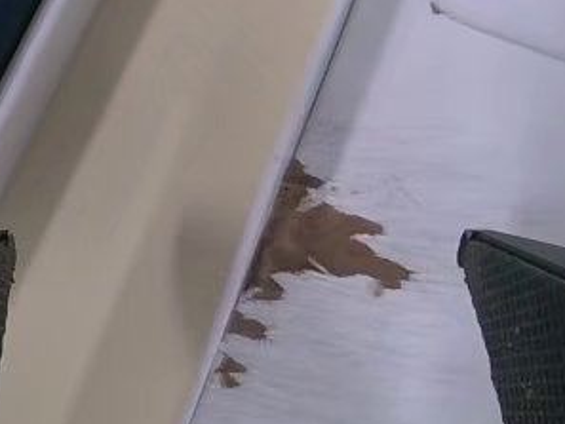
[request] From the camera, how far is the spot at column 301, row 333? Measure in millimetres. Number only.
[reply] 151
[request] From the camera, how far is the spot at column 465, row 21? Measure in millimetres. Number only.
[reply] 163
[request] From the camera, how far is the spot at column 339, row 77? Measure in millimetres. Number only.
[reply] 160
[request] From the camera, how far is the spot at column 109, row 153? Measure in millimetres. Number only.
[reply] 150
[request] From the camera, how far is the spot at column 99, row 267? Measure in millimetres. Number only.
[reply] 147
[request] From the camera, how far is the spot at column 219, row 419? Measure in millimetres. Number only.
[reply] 147
